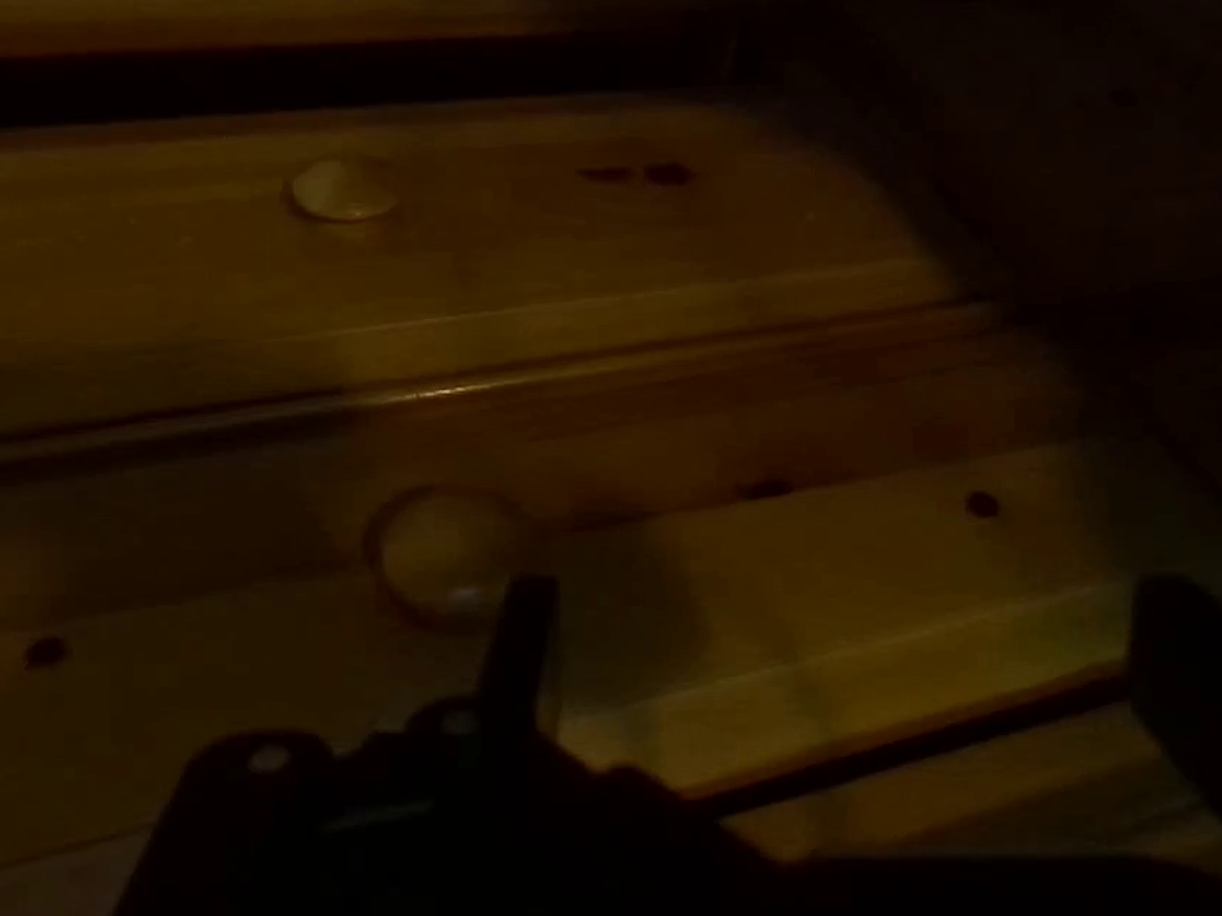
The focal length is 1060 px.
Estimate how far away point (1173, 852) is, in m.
0.28
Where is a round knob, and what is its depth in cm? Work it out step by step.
Pixel: (342, 192)
Edges: (291, 201), (386, 182)
Apparent size = √((386 - 291)² + (201 - 182)²) = 97 px
Physical size ≈ 4.1 cm
Distance = focal length · physical size / apparent size = 1060 · 4.1 / 97 = 44.8 cm
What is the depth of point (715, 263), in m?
0.45
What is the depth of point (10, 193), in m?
0.44
